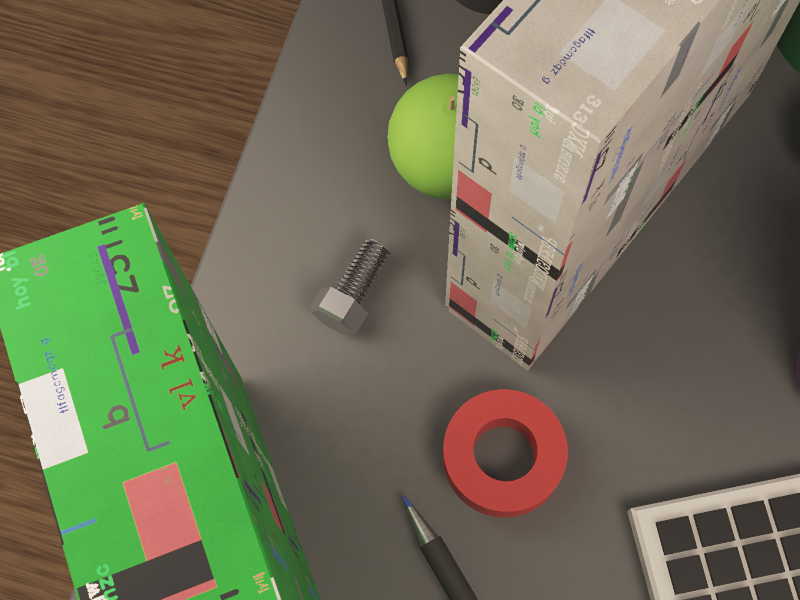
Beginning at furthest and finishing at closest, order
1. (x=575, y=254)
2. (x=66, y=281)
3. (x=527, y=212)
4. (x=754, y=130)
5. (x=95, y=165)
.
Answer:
1. (x=95, y=165)
2. (x=754, y=130)
3. (x=575, y=254)
4. (x=527, y=212)
5. (x=66, y=281)

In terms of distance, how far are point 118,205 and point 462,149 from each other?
1049 millimetres

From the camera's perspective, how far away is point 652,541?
554mm

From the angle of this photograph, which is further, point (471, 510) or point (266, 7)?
point (266, 7)

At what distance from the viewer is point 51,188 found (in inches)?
55.85

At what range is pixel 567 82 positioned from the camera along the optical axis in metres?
0.361

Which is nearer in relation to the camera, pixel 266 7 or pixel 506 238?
pixel 506 238

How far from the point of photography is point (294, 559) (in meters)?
0.476

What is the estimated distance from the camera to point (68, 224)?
140.2 centimetres

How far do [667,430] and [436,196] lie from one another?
6.75 inches

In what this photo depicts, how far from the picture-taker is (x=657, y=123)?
0.428 meters

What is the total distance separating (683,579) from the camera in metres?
0.545

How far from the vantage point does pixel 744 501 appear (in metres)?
0.560

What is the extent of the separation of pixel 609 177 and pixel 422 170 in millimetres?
188

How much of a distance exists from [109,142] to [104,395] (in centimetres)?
113.2

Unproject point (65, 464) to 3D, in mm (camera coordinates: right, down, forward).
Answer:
(-105, 52, 357)

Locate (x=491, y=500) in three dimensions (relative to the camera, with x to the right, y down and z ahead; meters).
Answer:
(0.045, 0.098, 0.557)
